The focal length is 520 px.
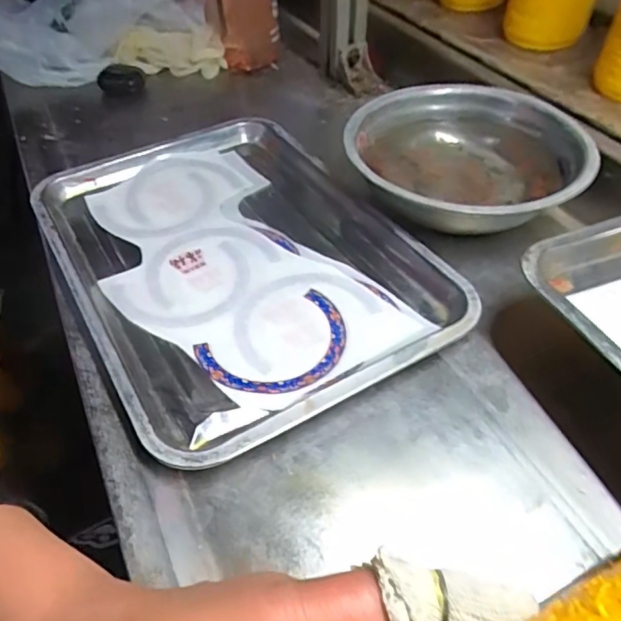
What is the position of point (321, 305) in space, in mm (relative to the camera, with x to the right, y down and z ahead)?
(8, -3, 417)

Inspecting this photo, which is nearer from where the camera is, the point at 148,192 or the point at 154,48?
the point at 148,192

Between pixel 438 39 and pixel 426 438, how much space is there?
60.5 cm

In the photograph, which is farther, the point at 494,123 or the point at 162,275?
the point at 494,123

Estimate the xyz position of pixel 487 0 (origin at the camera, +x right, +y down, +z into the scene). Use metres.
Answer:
(0.272, -0.479, 0.857)

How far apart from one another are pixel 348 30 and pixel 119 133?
0.34 meters

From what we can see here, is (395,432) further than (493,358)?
No

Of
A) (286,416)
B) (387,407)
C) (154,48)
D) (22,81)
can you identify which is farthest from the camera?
(154,48)

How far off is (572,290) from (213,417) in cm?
25.6

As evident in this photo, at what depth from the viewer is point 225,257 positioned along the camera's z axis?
45.7cm

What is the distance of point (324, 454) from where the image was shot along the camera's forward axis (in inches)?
12.87

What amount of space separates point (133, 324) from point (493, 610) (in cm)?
30.5

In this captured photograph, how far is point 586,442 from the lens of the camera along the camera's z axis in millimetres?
369

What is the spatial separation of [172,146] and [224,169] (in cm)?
7.5

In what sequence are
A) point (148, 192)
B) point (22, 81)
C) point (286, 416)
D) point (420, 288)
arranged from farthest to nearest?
point (22, 81) → point (148, 192) → point (420, 288) → point (286, 416)

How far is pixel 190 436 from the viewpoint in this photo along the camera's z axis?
0.32m

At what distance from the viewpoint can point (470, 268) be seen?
0.46m

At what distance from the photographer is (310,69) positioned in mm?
775

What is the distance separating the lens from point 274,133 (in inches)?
24.22

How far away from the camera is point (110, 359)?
34.8 cm

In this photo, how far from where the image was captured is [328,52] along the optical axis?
764 millimetres

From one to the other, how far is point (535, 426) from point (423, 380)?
7.9cm

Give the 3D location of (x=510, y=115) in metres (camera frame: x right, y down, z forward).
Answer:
(0.193, -0.189, 0.536)
